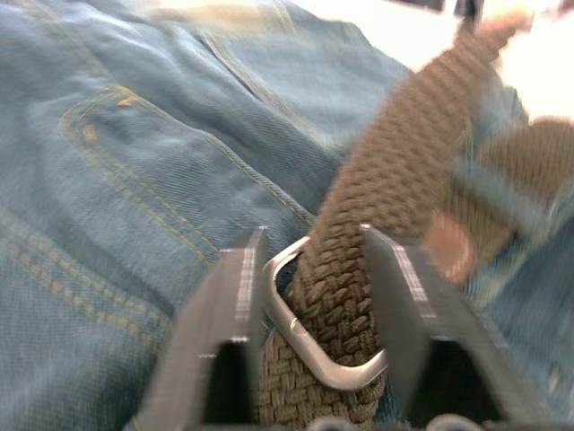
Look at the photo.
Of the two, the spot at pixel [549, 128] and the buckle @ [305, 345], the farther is the spot at pixel [549, 128].
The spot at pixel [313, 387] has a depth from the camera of 85 millimetres.
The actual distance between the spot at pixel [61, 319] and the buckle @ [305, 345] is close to 62 millimetres.
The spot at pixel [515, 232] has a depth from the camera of 140 millimetres.
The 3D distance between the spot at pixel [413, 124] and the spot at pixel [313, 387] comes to 79 millimetres.
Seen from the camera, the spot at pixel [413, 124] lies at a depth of 107 millimetres.
